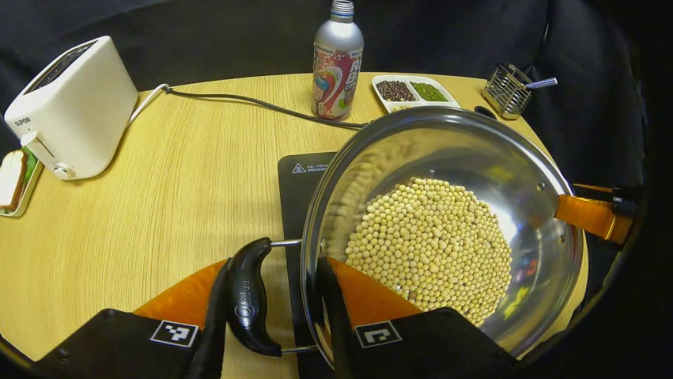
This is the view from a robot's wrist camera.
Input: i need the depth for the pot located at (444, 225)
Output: Approx. 21.2 cm.
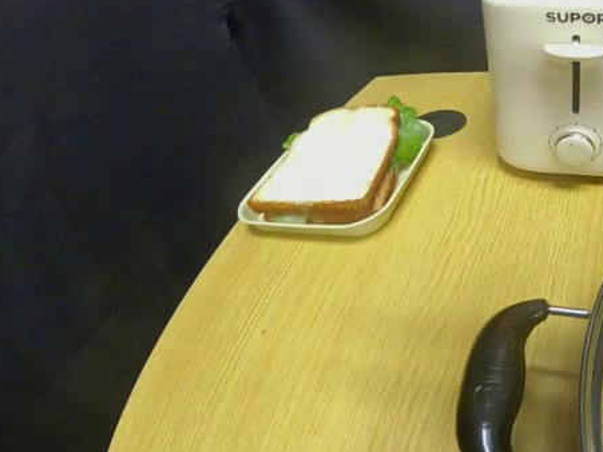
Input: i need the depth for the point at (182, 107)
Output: Approx. 56.8 cm.
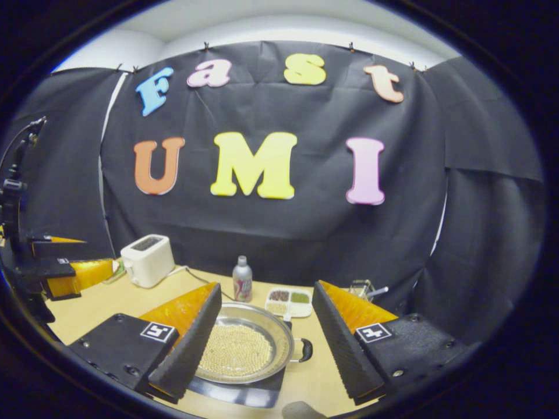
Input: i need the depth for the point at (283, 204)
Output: Approx. 75.5 cm.
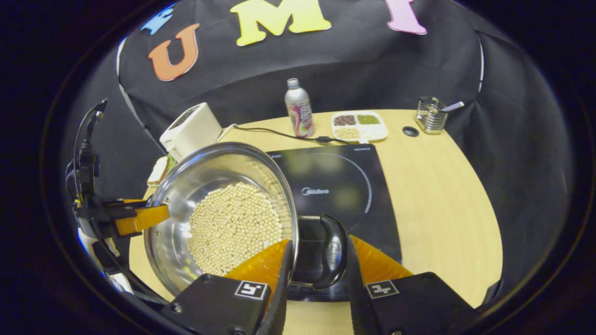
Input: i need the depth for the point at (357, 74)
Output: Approx. 53.8 cm.
